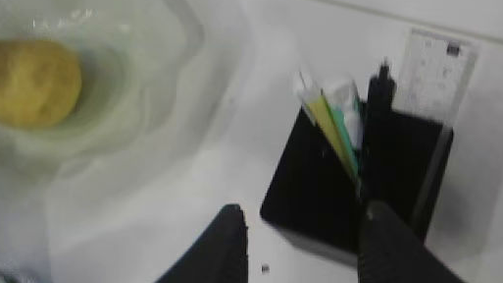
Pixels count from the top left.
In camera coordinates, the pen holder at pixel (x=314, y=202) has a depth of 8.9 in.
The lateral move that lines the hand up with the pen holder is 0.3 in right.
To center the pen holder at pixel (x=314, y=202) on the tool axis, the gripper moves 0.3 in right and 2.2 in down.
